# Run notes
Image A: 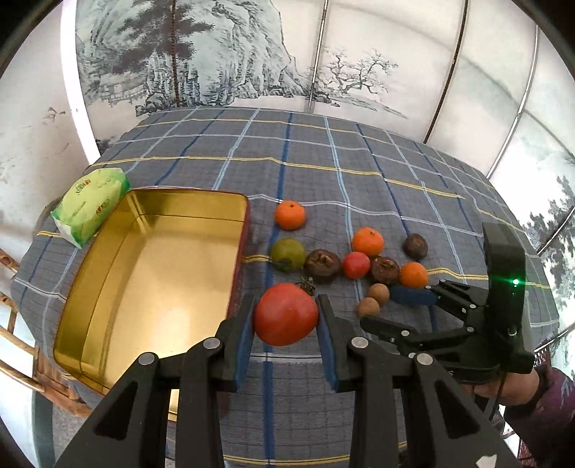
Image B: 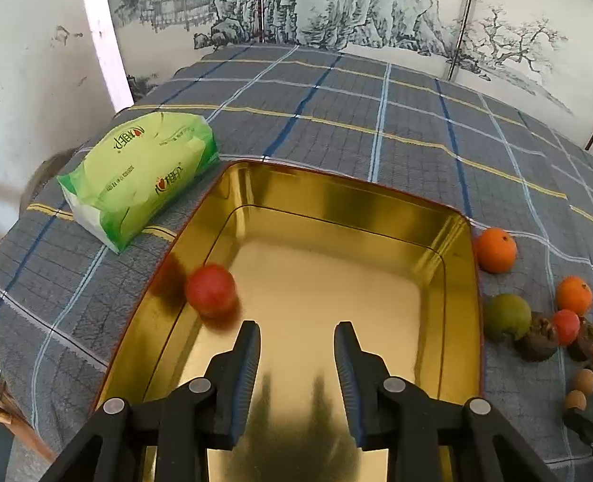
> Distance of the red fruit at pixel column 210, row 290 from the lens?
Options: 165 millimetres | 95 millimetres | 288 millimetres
165 millimetres
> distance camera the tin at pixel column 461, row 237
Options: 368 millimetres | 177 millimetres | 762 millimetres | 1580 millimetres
177 millimetres
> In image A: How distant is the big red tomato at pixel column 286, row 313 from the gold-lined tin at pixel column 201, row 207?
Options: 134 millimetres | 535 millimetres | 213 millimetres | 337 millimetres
213 millimetres
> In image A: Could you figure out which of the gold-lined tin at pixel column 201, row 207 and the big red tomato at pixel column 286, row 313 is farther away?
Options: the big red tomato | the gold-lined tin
the gold-lined tin
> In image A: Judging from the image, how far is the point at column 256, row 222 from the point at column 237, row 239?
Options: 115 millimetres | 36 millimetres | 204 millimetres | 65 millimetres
36 millimetres
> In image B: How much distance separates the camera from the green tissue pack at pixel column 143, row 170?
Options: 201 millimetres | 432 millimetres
201 millimetres
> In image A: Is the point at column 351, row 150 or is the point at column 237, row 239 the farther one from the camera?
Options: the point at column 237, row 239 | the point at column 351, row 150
the point at column 351, row 150
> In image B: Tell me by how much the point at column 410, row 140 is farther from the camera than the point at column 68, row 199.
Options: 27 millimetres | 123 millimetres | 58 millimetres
123 millimetres
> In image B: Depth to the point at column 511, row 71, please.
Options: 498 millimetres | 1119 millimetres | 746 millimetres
498 millimetres
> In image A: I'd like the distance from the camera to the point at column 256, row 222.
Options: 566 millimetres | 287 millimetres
287 millimetres
